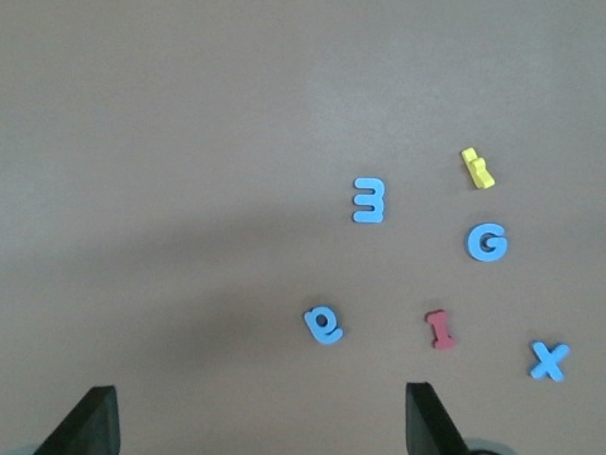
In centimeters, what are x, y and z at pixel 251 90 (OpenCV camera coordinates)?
(-4.3, -11.3, 39.7)

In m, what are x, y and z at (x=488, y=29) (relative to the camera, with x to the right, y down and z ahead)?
(0.148, -0.158, 0.386)

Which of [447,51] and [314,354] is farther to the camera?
[314,354]

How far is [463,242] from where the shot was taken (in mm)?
408

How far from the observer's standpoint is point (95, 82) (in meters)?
0.400

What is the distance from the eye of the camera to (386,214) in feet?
1.336

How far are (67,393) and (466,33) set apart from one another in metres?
0.458

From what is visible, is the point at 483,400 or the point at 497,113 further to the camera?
the point at 483,400

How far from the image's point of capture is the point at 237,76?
1.299ft

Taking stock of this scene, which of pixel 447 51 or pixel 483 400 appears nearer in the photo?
pixel 447 51

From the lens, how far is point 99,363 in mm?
429

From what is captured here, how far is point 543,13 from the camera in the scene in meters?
0.383

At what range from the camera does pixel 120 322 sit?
424 millimetres

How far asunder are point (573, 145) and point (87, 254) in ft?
1.360

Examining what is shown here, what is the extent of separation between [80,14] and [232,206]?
202 millimetres

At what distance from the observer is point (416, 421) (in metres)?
0.136

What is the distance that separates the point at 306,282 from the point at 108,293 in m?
0.172

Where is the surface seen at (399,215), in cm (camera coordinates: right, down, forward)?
(7.9, -1.0, 40.7)

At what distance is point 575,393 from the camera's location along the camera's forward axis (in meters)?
0.420

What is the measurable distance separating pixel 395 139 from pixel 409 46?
75mm

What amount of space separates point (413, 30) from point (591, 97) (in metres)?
0.153
